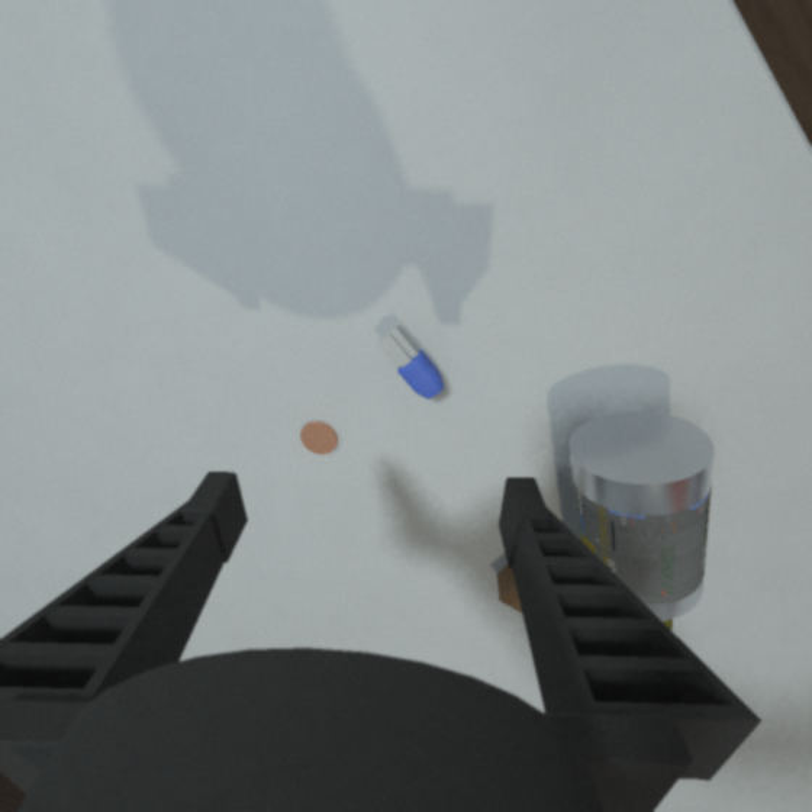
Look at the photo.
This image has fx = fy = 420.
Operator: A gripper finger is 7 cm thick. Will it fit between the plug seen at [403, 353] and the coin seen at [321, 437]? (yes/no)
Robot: no
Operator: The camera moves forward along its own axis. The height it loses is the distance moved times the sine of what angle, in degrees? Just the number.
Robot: 61
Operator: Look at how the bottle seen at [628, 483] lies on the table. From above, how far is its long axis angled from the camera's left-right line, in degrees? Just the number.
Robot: 75
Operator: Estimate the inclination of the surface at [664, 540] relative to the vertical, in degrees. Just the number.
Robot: 88
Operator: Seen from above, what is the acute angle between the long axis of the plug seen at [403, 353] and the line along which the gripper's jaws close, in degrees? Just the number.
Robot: 50
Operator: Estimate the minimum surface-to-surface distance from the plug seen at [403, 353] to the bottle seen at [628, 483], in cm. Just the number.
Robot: 6
